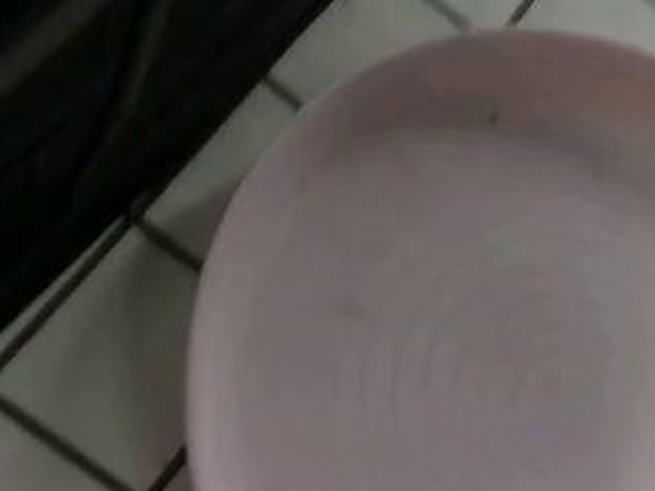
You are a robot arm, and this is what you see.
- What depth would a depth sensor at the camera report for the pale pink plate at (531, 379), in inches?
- 12.0 inches
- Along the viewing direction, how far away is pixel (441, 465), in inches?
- 11.4 inches
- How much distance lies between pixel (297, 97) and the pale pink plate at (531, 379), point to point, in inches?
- 3.6 inches
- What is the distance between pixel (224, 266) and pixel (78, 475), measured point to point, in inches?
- 2.1 inches
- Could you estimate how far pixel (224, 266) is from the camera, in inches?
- 11.0 inches
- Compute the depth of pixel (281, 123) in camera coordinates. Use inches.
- 12.2 inches
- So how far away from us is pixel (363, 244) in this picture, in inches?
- 11.9 inches
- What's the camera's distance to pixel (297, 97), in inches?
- 12.4 inches
